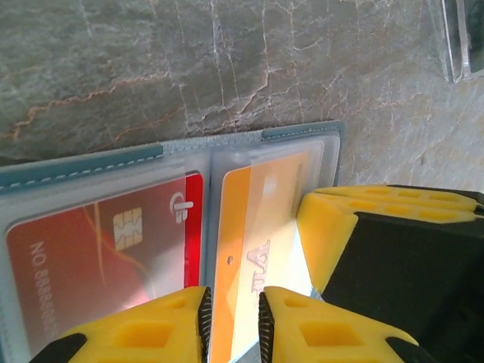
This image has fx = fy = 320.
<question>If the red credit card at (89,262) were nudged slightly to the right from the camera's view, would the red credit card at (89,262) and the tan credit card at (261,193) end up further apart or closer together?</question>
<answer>closer together</answer>
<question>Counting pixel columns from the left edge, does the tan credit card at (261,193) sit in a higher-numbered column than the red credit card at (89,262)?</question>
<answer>yes</answer>
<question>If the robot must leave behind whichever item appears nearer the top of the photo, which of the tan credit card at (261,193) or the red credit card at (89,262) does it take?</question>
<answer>the red credit card</answer>
